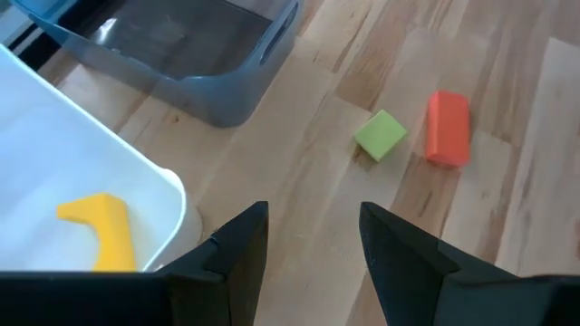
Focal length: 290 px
After a horizontal flip of the picture, which one should I tell a viewer is the rightmost, the yellow block at [100, 231] or the red block at [446, 127]?

The yellow block.

If I'm looking into the lens and want the yellow block at [100, 231] moved next to the red block at [446, 127], do I move it to my right or left?

Left.

Bucketing x into two bins where bin 0 is the right half, which does the green block at [379, 133] fall in, column 0 or column 1?

Column 0.

